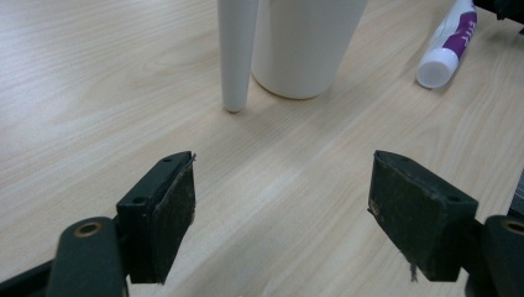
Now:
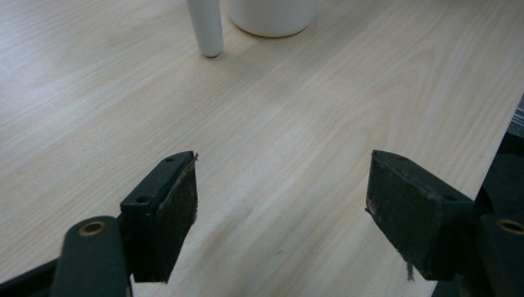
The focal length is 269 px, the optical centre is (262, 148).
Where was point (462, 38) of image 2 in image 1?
[463, 120]
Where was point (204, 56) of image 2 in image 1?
[226, 110]
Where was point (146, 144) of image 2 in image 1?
hidden
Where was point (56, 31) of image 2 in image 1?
[82, 66]
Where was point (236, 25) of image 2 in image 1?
[258, 82]
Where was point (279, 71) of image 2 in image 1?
[298, 134]
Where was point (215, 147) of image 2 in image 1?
[234, 209]
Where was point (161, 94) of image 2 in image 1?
[182, 145]
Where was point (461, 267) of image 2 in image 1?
on the gripper
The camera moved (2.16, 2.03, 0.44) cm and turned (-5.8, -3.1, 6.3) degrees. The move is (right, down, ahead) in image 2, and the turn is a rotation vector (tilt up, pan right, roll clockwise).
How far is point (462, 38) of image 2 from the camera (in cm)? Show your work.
Same point in image 1: (463, 120)
Lens distortion: small
Corrected for the turn = (463, 120) rotated by (5.8, 3.1, -6.3) degrees = (485, 66)
Disparity in y = 66 - 38 = 28 px
Pixels from centre = 66 - 148 = -82 px
Depth = (focal length × move down - pixels from centre × move ahead) / disparity = (269 × 2.03 - (-82) × 0.44) / 28 = (546.07 - (-36.08)) / 28 = 582.15 / 28 = 20.8 cm
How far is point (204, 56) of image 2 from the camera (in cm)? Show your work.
Same point in image 1: (226, 110)
Lens distortion: small
Corrected for the turn = (226, 110) rotated by (5.8, 3.1, -6.3) degrees = (235, 86)
Disparity in x = 235 - 204 = 31 px
Pixels from centre = 235 - 262 = -27 px
Depth = (focal length × move right - pixels from centre × move ahead) / disparity = (269 × 2.16 - (-27) × 0.44) / 31 = (581.04 - (-11.88)) / 31 = 592.92 / 31 = 19.1 cm
